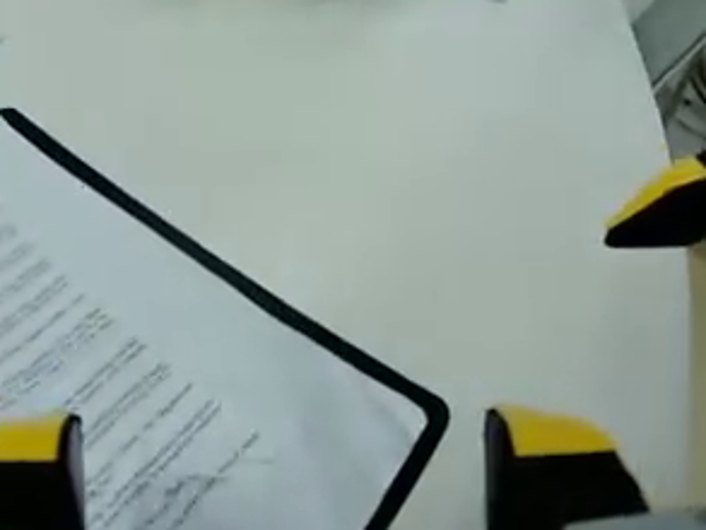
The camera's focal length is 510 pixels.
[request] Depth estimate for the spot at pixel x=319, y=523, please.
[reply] roughly 155 millimeters
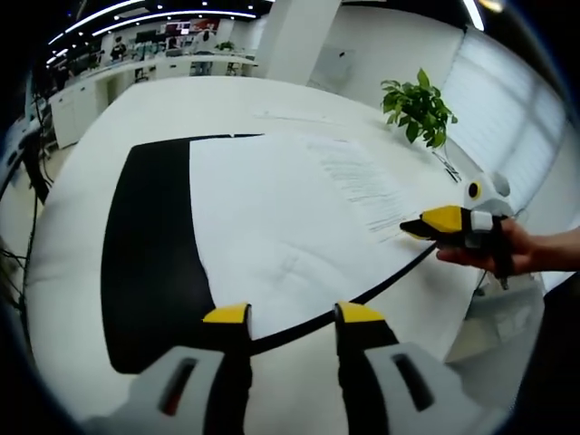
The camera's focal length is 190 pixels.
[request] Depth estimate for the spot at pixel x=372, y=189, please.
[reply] roughly 301 millimeters
